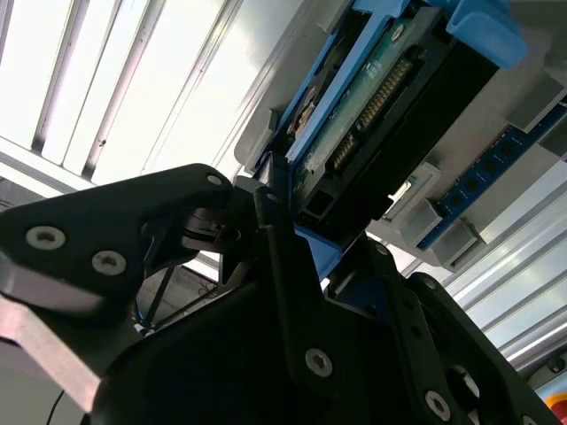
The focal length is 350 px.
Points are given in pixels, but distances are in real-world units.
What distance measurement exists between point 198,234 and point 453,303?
8.4 centimetres

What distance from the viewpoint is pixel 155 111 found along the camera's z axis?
253 mm

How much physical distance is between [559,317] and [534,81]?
0.257 m

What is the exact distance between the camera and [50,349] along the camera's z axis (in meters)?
0.061

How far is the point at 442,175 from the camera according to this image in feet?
0.860

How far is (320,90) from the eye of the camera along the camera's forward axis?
0.562ft

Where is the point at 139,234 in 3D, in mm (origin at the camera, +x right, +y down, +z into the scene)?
(-32, 5, 79)

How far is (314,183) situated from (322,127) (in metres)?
0.036

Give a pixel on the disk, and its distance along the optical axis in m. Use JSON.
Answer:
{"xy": [382, 115], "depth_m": 0.100}

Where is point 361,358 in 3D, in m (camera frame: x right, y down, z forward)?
(0.018, 0.033, 0.078)

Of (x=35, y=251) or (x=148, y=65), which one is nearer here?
(x=35, y=251)

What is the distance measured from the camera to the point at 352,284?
0.118m

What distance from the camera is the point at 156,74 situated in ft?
0.785

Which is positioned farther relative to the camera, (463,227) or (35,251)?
(463,227)

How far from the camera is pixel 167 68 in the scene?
237 mm

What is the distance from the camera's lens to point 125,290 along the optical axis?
0.215 ft

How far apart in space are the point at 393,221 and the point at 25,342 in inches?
9.91

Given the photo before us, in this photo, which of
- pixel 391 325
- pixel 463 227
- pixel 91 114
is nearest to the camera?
pixel 391 325
